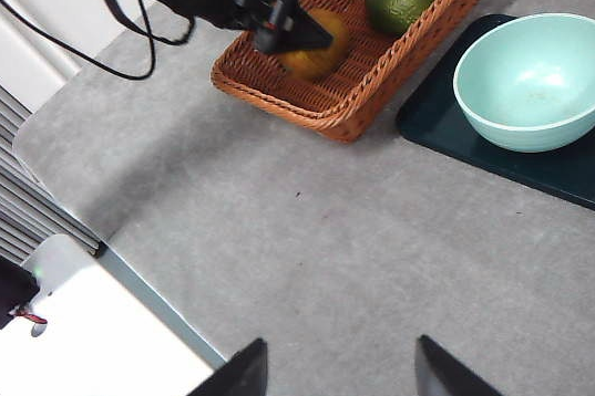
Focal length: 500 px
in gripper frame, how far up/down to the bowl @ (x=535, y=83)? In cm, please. Up: 3.8cm.
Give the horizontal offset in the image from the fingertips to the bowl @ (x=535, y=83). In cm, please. Right: 16.5cm.
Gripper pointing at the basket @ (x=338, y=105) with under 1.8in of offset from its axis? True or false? True.
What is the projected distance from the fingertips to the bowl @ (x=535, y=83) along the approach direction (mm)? Approx. 335mm.
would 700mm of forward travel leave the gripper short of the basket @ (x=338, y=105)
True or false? False.
